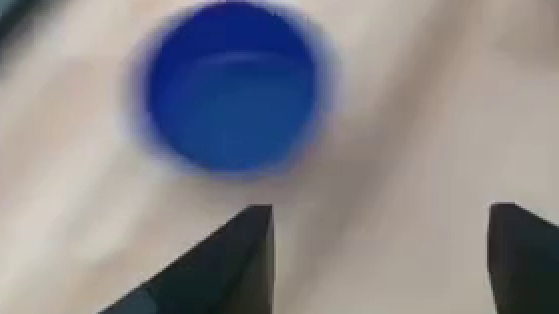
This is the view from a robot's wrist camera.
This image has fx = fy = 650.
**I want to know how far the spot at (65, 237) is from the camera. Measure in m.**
0.401 metres.

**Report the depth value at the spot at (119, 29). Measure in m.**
0.460 metres.

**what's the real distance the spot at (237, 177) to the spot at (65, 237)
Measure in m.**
0.108 metres.

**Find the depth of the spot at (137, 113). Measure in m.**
0.424 metres.

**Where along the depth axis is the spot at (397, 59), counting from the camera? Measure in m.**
0.438 metres.

